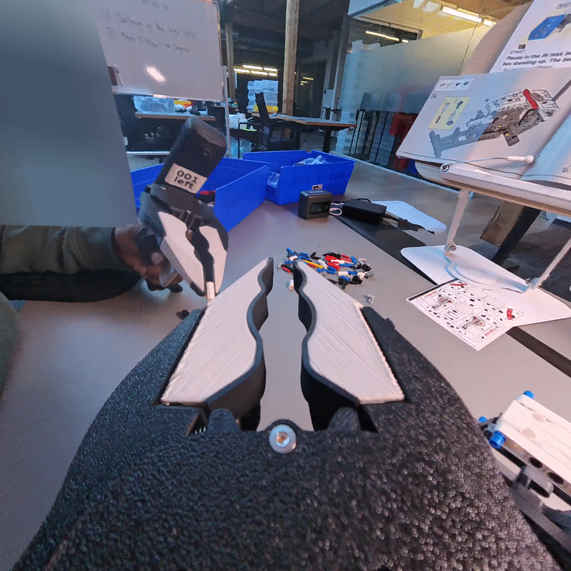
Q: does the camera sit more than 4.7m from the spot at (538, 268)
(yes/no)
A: no
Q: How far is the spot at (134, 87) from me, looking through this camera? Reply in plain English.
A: Roughly 1.87m from the viewpoint.
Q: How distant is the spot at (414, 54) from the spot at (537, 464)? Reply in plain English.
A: Around 5.73m, point to point.
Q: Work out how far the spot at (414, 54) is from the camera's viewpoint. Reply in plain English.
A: 3.90m, roughly.
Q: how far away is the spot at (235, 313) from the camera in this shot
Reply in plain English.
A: 0.09m from the camera.
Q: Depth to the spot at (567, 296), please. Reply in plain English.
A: It's roughly 1.60m from the lens.
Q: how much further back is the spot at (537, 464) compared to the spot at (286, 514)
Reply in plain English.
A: That's about 0.09m.
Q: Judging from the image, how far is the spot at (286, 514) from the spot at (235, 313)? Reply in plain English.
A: It's about 0.06m.
